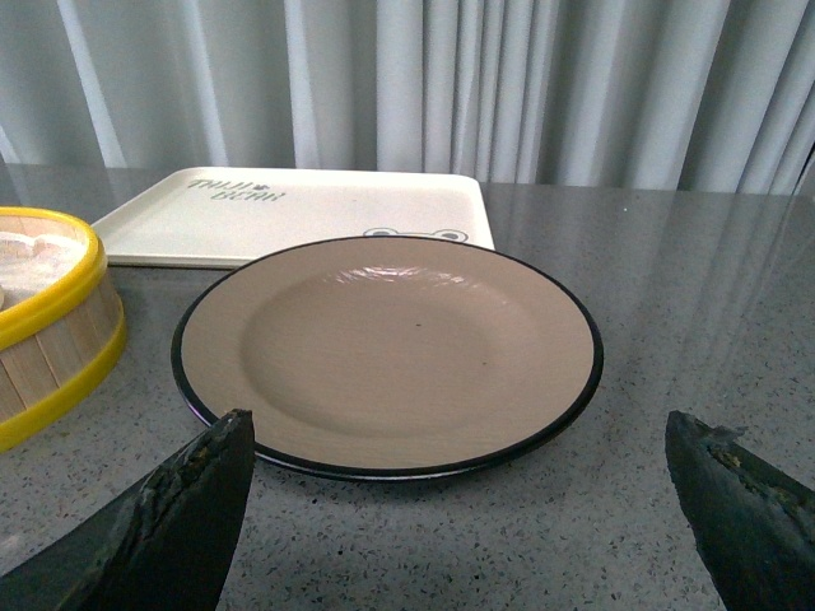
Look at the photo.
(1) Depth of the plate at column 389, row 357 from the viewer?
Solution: 301 millimetres
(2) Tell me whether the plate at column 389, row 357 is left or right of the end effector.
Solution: left
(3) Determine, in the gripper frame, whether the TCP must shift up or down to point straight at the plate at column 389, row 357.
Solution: down
